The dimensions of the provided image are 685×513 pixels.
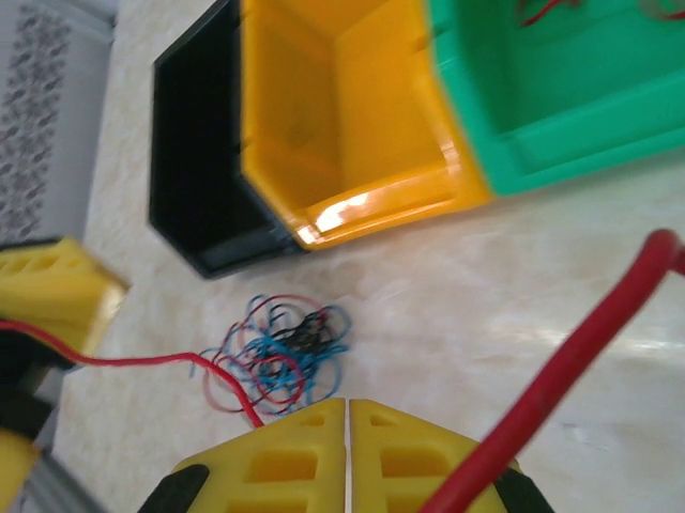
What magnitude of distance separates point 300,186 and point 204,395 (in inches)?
8.82

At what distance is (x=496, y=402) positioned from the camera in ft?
0.694

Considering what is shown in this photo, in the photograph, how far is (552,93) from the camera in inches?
8.20

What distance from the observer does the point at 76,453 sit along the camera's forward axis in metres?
0.543

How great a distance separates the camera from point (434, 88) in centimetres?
16.9

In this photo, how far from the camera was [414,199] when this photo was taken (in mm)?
213

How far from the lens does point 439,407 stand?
0.231 metres

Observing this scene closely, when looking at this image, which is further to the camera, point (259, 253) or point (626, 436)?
point (259, 253)

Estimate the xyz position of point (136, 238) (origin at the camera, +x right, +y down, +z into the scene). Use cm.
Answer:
(-24.9, -2.7, 50.6)

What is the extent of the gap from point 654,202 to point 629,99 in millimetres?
53

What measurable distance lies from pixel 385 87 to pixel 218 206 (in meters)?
0.174

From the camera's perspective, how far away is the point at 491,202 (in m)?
0.226

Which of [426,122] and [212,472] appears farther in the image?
[426,122]

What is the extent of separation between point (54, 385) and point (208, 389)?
469mm

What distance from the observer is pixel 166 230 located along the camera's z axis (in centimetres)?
32.3

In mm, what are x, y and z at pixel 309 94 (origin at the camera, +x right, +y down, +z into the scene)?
(-22, -113, 286)
